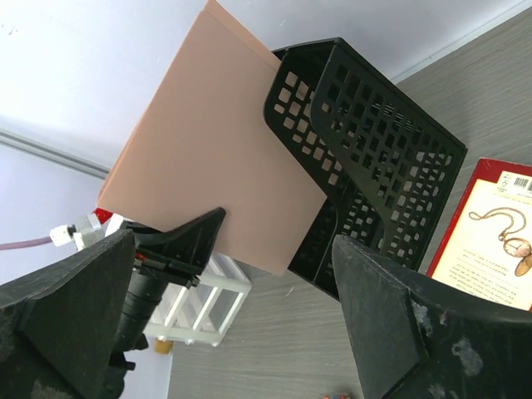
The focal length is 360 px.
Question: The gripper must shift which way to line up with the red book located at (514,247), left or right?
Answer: right

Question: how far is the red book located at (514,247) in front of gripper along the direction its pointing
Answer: 121 mm

